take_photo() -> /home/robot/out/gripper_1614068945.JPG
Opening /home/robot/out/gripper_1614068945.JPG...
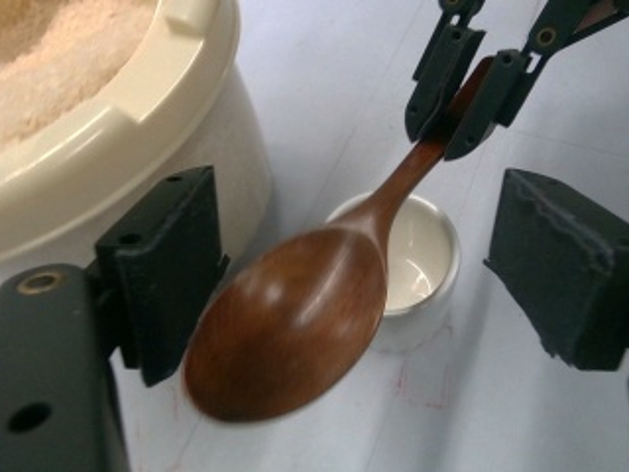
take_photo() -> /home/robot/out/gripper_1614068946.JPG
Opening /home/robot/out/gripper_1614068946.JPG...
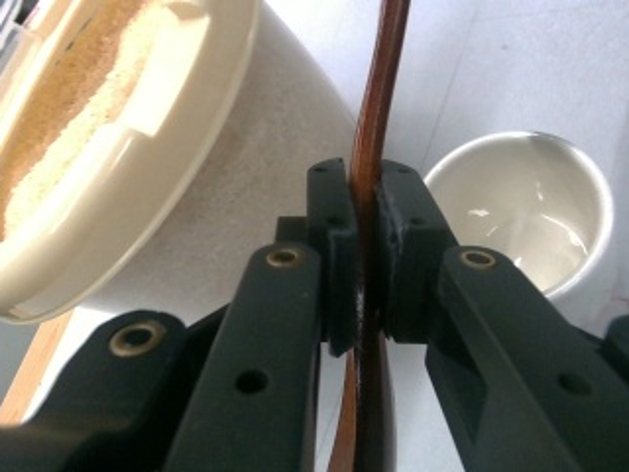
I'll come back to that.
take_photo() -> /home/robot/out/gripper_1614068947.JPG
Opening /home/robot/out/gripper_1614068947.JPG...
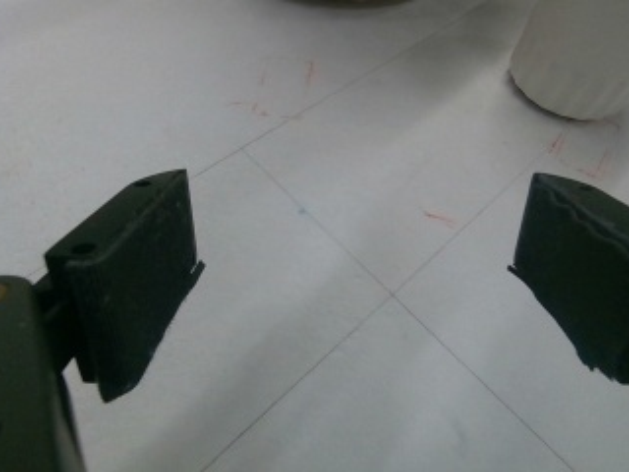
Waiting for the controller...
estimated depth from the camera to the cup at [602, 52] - 0.174 m
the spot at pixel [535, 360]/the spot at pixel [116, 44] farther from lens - the spot at pixel [116, 44]
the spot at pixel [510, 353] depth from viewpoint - 0.149 m
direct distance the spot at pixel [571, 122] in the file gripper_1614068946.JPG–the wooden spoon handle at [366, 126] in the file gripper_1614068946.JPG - 0.154 m
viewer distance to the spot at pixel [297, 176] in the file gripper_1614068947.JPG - 0.184 m
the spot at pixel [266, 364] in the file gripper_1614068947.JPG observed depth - 0.142 m
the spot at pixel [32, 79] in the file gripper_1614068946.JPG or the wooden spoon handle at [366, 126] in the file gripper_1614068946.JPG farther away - the spot at pixel [32, 79] in the file gripper_1614068946.JPG
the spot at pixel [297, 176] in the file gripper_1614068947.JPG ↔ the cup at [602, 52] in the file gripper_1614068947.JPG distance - 0.139 m
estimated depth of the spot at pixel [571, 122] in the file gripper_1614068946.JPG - 0.200 m
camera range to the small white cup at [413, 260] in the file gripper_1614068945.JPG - 0.236 m
